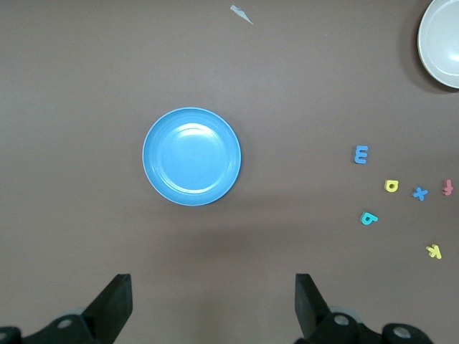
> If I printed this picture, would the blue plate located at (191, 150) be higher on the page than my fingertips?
yes
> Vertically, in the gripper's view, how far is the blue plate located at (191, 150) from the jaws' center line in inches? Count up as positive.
3.1
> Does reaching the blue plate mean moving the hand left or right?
left
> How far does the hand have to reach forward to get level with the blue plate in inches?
16.4
